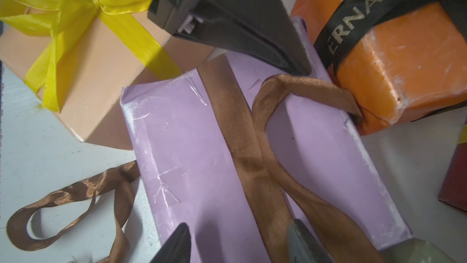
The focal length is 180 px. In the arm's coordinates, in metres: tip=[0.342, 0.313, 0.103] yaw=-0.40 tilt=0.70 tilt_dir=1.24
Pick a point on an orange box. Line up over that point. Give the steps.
Orange box: at (408, 70)
Going straight down, the gripper lands at: (224, 228)
Gap right in the picture ≈ 0.105 m
Gap up in the picture ≈ 0.081 m
Picture right, in the arm's axes = (cos(yaw), sin(yaw)) = (cos(-0.40), sin(-0.40)) = (0.921, -0.389)
Picture up, in the arm's axes = (-sin(yaw), cos(yaw)) = (0.389, 0.921)
Move = gap right · picture right + gap up · picture up = 0.105 · (0.921, -0.389) + 0.081 · (0.389, 0.921) = (0.128, 0.034) m
New position = tip + move = (0.342, 0.313) + (0.128, 0.034) = (0.470, 0.347) m
Distance to move = √(0.128² + 0.034²) = 0.132 m
Already lined up (within 0.02 m)? 0.132 ≥ 0.02, so no
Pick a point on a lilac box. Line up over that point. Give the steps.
Lilac box: at (195, 192)
Going straight down, the gripper lands at: (224, 228)
Gap right in the picture ≈ -0.016 m
Gap up in the picture ≈ 0.016 m
Picture right, in the arm's axes = (cos(yaw), sin(yaw)) = (cos(-0.40), sin(-0.40)) = (0.921, -0.389)
Picture up, in the arm's axes = (-sin(yaw), cos(yaw)) = (0.389, 0.921)
Move = gap right · picture right + gap up · picture up = -0.016 · (0.921, -0.389) + 0.016 · (0.389, 0.921) = (-0.009, 0.021) m
New position = tip + move = (0.342, 0.313) + (-0.009, 0.021) = (0.333, 0.334) m
Distance to move = √((-0.009)² + 0.021²) = 0.023 m
Already lined up (within 0.02 m)? 0.023 ≥ 0.02, so no
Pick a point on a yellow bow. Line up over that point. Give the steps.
Yellow bow: at (67, 15)
Going straight down, the gripper lands at: (224, 228)
Gap right in the picture ≈ -0.125 m
Gap up in the picture ≈ 0.136 m
Picture right, in the arm's axes = (cos(yaw), sin(yaw)) = (cos(-0.40), sin(-0.40)) = (0.921, -0.389)
Picture up, in the arm's axes = (-sin(yaw), cos(yaw)) = (0.389, 0.921)
Move = gap right · picture right + gap up · picture up = -0.125 · (0.921, -0.389) + 0.136 · (0.389, 0.921) = (-0.062, 0.174) m
New position = tip + move = (0.342, 0.313) + (-0.062, 0.174) = (0.280, 0.487) m
Distance to move = √((-0.062)² + 0.174²) = 0.185 m
Already lined up (within 0.02 m)? 0.185 ≥ 0.02, so no
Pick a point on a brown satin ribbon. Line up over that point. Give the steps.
Brown satin ribbon: at (116, 177)
Going straight down, the gripper lands at: (224, 228)
Gap right in the picture ≈ -0.114 m
Gap up in the picture ≈ 0.020 m
Picture right, in the arm's axes = (cos(yaw), sin(yaw)) = (cos(-0.40), sin(-0.40)) = (0.921, -0.389)
Picture up, in the arm's axes = (-sin(yaw), cos(yaw)) = (0.389, 0.921)
Move = gap right · picture right + gap up · picture up = -0.114 · (0.921, -0.389) + 0.020 · (0.389, 0.921) = (-0.097, 0.063) m
New position = tip + move = (0.342, 0.313) + (-0.097, 0.063) = (0.245, 0.376) m
Distance to move = √((-0.097)² + 0.063²) = 0.116 m
Already lined up (within 0.02 m)? 0.116 ≥ 0.02, so no
